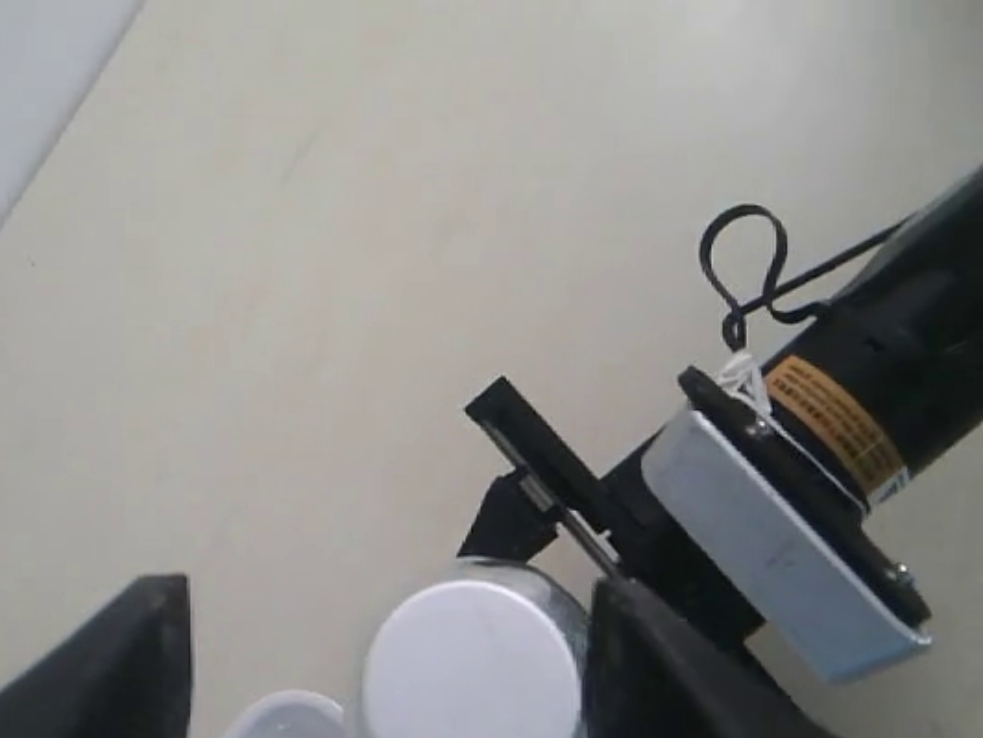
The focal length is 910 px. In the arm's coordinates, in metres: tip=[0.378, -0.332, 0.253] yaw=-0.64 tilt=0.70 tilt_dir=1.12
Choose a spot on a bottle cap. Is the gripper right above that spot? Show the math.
Bottle cap: at (470, 690)
Where the gripper would land: (438, 663)
Offset right in the picture: about 0.005 m
Offset up in the picture: about -0.005 m
Picture right, in the arm's axes = (cos(yaw), sin(yaw)) = (cos(-0.64), sin(-0.64)) = (0.802, -0.597)
Picture up, in the arm's axes = (-sin(yaw), cos(yaw)) = (0.597, 0.802)
Move = offset right * picture right + offset up * picture up = 0.005 * (0.802, -0.597) + (-0.005) * (0.597, 0.802) = (0.001, -0.007) m
Target = tip + move = (0.378, -0.332) + (0.001, -0.007) = (0.379, -0.339) m
Length of the move = sqrt(0.001^2 + (-0.007)^2) = 0.007 m
Lined up (within 0.02 m)? 0.007 < 0.02, so yes
